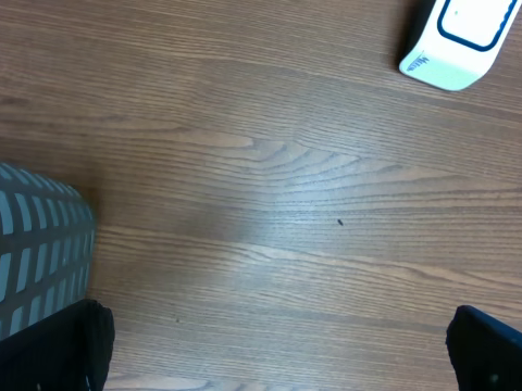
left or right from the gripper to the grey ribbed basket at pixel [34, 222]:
left
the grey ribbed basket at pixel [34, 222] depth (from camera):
22.0 centimeters
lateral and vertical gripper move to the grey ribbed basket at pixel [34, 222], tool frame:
left 15.2 centimeters; down 3.9 centimeters
